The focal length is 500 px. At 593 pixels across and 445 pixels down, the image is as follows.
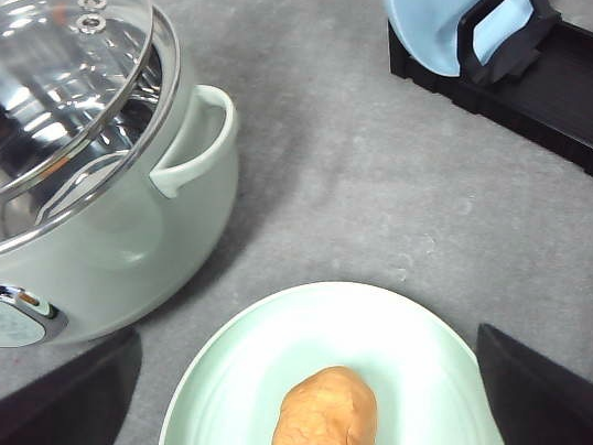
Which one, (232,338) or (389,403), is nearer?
(389,403)

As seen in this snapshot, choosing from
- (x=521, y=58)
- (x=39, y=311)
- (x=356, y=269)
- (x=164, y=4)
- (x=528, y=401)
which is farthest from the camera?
(x=164, y=4)

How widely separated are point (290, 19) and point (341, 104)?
143mm

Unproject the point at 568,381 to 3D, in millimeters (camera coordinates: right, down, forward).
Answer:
(52, 30, 94)

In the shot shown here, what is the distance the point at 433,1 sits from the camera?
39.0 cm

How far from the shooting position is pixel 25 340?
1.026 ft

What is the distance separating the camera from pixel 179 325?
0.368 metres

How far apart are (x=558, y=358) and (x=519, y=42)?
264 mm

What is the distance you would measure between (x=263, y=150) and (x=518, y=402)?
0.361 m

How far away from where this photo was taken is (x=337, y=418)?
0.845 ft

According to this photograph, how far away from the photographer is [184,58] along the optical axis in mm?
313

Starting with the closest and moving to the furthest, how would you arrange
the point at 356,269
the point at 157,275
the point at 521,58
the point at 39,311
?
1. the point at 39,311
2. the point at 157,275
3. the point at 356,269
4. the point at 521,58

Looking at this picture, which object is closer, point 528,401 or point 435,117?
point 528,401

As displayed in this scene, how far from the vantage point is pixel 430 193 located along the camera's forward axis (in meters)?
0.383

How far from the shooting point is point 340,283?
33.0 centimetres

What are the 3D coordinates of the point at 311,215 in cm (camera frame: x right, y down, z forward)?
(1.2, -0.6, 39.5)

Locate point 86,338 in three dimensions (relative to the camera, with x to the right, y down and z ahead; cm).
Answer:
(-14.2, 7.9, 34.3)

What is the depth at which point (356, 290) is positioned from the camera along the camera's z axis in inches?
12.87

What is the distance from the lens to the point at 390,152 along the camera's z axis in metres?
0.412

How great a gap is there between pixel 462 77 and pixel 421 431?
0.272m

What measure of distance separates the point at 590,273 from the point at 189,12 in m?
0.487

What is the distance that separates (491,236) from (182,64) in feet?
0.784

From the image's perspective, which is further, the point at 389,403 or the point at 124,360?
the point at 389,403
